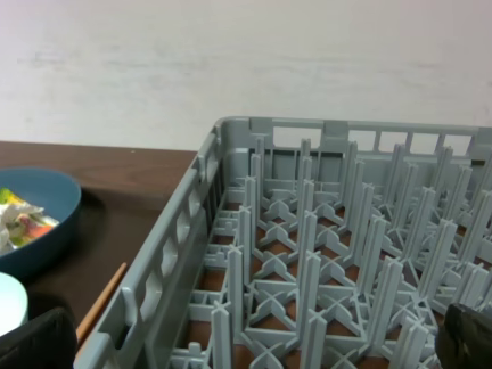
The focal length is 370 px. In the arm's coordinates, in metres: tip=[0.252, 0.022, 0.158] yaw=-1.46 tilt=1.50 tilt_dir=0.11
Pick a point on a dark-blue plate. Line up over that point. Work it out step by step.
Dark-blue plate: at (44, 187)
Spot straight below the gripper: below the picture
Error right in the picture ~ -0.250 m
Error up in the picture ~ 0.330 m
Picture right, in the arm's axes = (cos(yaw), sin(yaw)) = (cos(-1.46), sin(-1.46)) = (0.111, -0.994)
Picture up, in the arm's axes = (-sin(yaw), cos(yaw)) = (0.994, 0.111)
Move = error right * picture right + error up * picture up = -0.250 * (0.111, -0.994) + 0.330 * (0.994, 0.111) = (0.300, 0.285) m
Goal = tip + move = (0.252, 0.022) + (0.300, 0.285) = (0.552, 0.307) m
Distance to move = sqrt(0.300**2 + 0.285**2) = 0.414 m
Lined up before moving (within 0.02 m)? 0.414 >= 0.02, so no
